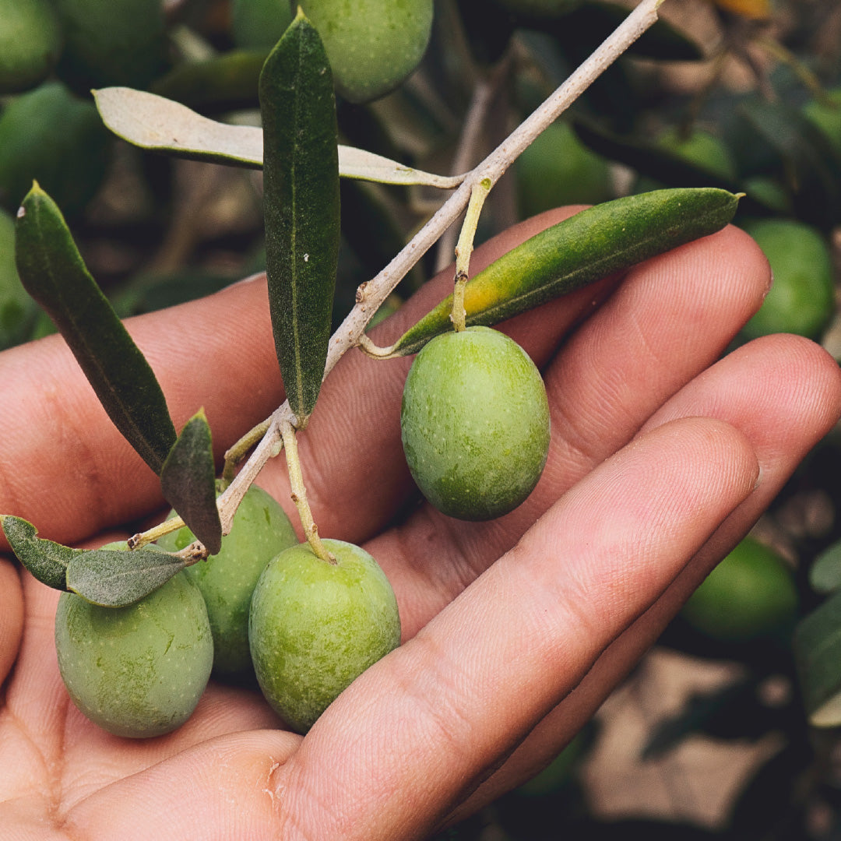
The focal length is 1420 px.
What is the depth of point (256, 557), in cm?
17.6
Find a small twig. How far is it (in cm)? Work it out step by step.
Pixel: (466, 251)
Edges: (456, 332), (483, 178)
Size in pixels = sqrt((483 - 456)^2 + (332 - 178)^2) = 156 px
Physical size ≈ 1.9 cm
Depth = focal length * physical size / size in pixels = 1420 * 1.9 / 156 = 17.3 cm
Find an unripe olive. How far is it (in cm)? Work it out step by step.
Pixel: (237, 575)
Edges: (214, 674), (255, 486)
Size in pixels = sqrt((255 - 214)^2 + (674 - 486)^2) = 192 px
Physical size ≈ 2.4 cm
Depth = focal length * physical size / size in pixels = 1420 * 2.4 / 192 = 17.8 cm
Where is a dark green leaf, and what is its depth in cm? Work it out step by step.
Pixel: (300, 208)
Edges: (297, 16), (304, 423)
Size in pixels = sqrt((304 - 297)^2 + (423 - 16)^2) = 407 px
Physical size ≈ 4.5 cm
Depth = focal length * physical size / size in pixels = 1420 * 4.5 / 407 = 15.7 cm
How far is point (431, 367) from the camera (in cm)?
16.5
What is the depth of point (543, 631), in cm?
16.6
